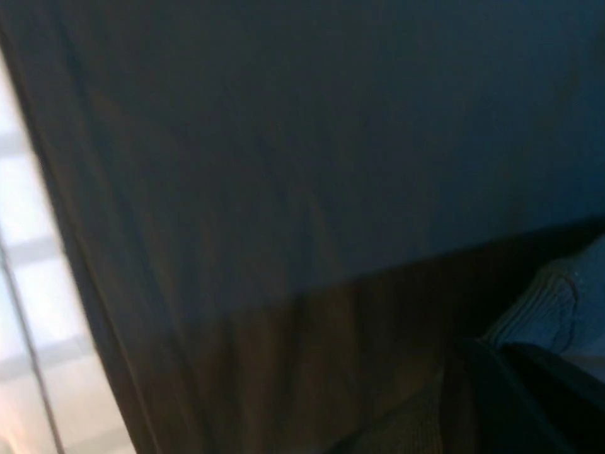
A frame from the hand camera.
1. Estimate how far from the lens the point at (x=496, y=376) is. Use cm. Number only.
10.0
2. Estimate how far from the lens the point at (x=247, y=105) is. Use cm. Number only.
22.8
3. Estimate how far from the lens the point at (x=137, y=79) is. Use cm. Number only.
22.0
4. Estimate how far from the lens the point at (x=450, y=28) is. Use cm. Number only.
27.0
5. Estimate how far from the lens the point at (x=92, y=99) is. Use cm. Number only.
21.6
